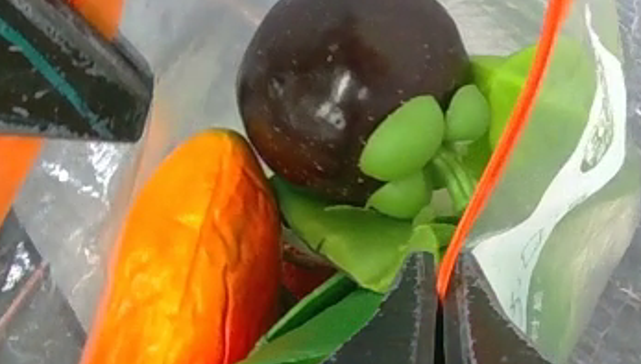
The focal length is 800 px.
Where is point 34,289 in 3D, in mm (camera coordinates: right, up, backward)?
(-135, -52, -412)

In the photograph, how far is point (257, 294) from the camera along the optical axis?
0.728ft

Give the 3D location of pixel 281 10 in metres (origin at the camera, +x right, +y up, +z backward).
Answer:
(-0.009, 0.046, -0.217)

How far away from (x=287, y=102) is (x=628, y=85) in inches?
10.01

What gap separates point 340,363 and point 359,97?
0.114m

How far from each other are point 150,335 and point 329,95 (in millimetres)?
74

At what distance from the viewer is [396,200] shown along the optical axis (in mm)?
206

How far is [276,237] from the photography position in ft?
0.760

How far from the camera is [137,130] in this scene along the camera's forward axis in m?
0.169

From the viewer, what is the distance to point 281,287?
23.6 centimetres

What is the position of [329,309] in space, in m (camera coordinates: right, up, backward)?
(0.003, -0.032, -0.203)

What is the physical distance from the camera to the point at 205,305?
20.9 cm

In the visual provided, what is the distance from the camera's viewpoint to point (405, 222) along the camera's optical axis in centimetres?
21.0

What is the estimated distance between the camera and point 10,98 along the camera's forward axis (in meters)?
0.154

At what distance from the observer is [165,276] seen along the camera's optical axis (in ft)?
0.692
